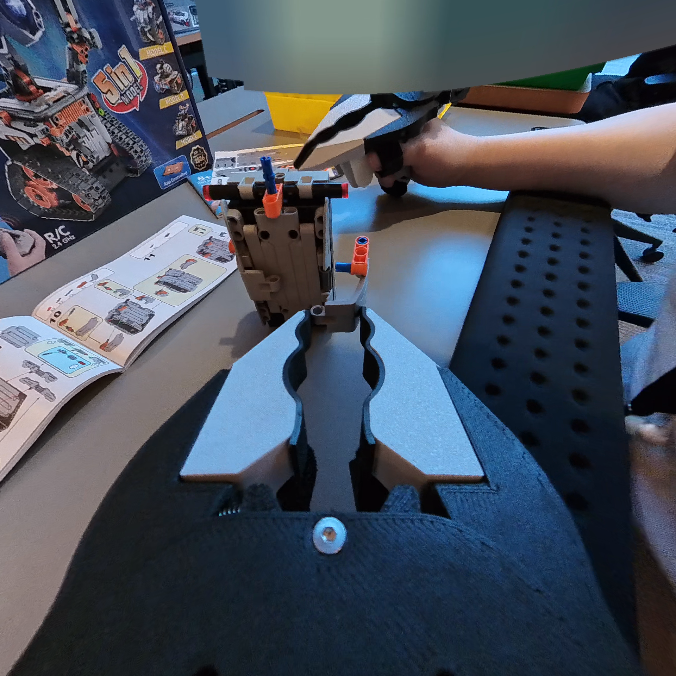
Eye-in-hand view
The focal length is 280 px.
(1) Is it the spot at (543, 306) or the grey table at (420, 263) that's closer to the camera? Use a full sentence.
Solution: When the spot at (543, 306) and the grey table at (420, 263) are compared by distance to the camera, the closer is the spot at (543, 306).
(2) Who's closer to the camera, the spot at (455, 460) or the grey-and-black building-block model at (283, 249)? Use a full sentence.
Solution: For the spot at (455, 460) versus the grey-and-black building-block model at (283, 249), closer to the camera is the spot at (455, 460).
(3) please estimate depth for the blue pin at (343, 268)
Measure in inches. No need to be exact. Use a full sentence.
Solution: The camera's distance to the blue pin at (343, 268) comes out to 6 in.
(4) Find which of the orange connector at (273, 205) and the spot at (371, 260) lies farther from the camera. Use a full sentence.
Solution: Of the orange connector at (273, 205) and the spot at (371, 260), the camera is farther from the spot at (371, 260).
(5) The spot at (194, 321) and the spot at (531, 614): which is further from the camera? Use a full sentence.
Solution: Out of the spot at (194, 321) and the spot at (531, 614), the one further from the camera is the spot at (194, 321).
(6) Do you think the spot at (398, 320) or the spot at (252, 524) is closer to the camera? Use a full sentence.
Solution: The nearer to the camera, of the spot at (398, 320) and the spot at (252, 524), is the spot at (252, 524).
